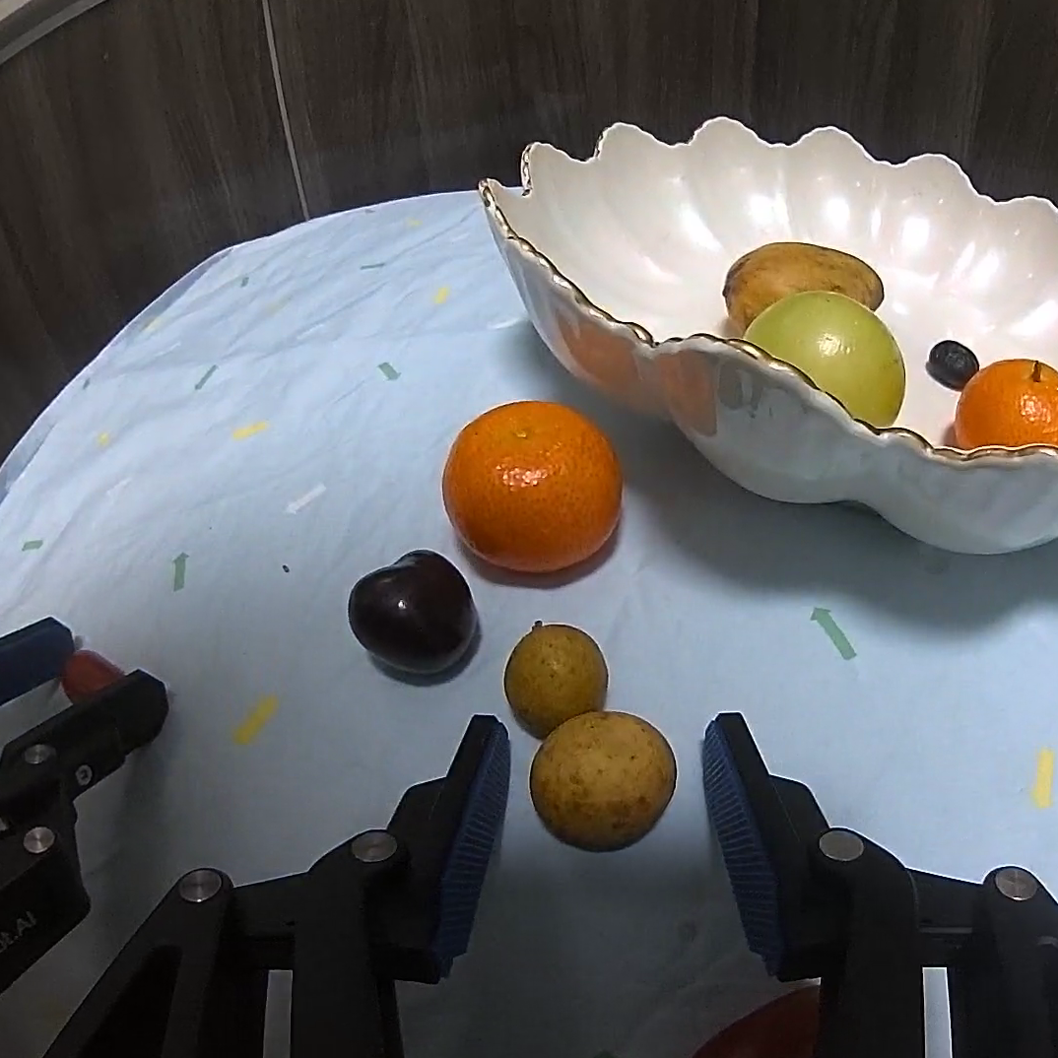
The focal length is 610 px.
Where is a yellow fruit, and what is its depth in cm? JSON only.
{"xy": [604, 771], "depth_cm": 10.2}
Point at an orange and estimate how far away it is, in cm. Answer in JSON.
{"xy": [533, 478], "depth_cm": 13.7}
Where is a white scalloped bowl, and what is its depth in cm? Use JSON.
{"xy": [621, 246], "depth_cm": 23.5}
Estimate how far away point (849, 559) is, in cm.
15.6
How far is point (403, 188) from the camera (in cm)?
42.2
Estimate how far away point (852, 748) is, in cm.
12.3
